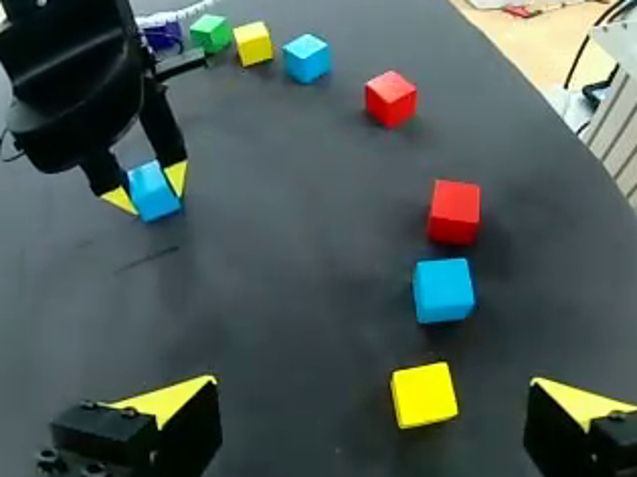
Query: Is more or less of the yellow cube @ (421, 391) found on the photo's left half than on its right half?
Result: less
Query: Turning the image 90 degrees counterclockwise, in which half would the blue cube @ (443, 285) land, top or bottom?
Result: top
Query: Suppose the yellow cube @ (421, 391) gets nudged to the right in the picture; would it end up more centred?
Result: no
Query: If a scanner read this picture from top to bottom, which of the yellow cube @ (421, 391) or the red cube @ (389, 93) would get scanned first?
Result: the red cube
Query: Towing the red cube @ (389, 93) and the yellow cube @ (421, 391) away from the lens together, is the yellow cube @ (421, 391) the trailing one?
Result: yes
